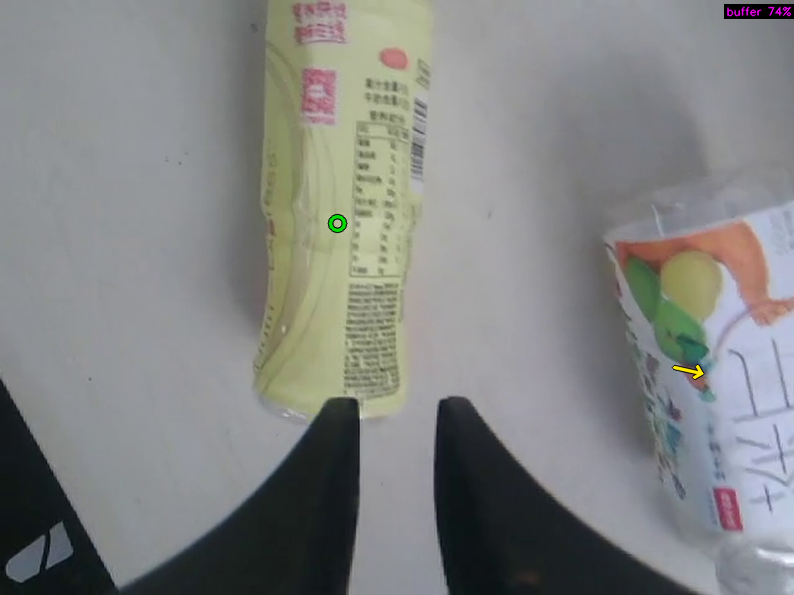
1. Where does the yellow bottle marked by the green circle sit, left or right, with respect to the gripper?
left
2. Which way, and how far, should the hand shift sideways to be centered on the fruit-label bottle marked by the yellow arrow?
right by 11 cm
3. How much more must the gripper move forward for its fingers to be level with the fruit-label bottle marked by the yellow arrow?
9 cm
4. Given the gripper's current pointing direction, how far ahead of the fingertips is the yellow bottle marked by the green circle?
11 cm
